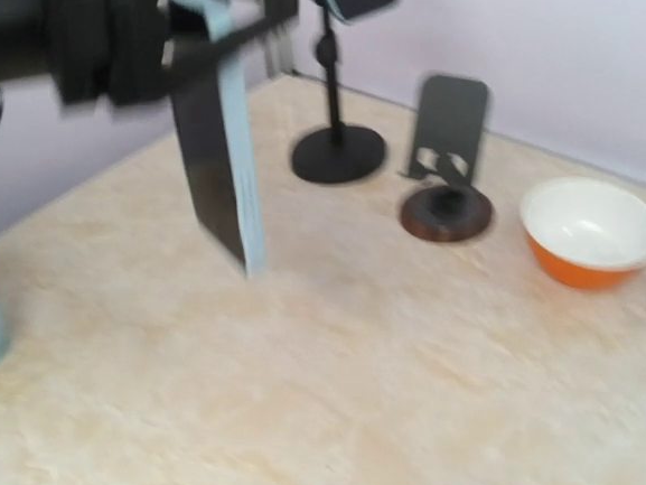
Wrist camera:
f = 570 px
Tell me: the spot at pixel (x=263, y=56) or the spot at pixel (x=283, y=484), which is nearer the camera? The spot at pixel (x=283, y=484).
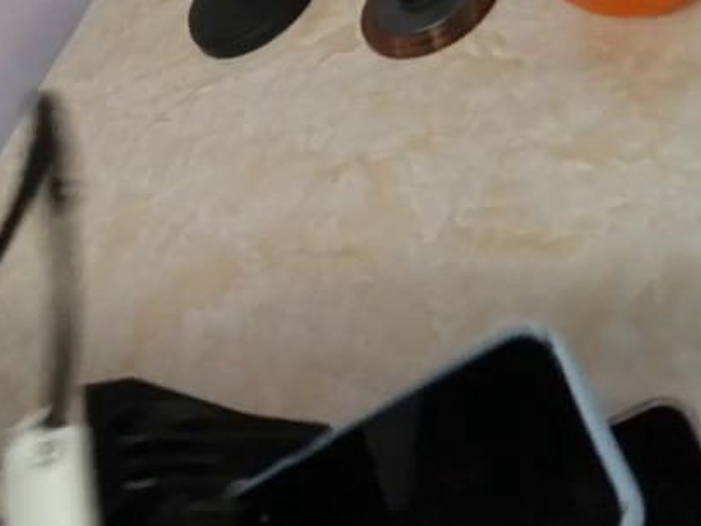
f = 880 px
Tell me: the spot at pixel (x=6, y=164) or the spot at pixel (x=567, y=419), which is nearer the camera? The spot at pixel (x=567, y=419).
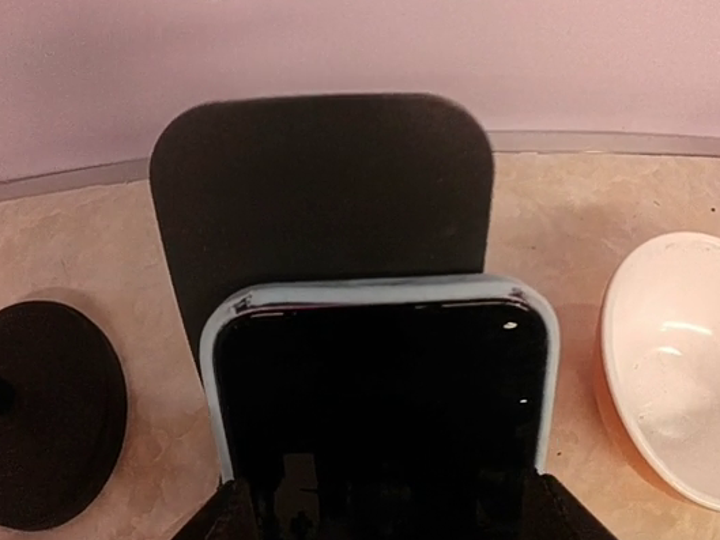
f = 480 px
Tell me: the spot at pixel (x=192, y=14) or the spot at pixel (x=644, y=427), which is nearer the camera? The spot at pixel (x=644, y=427).
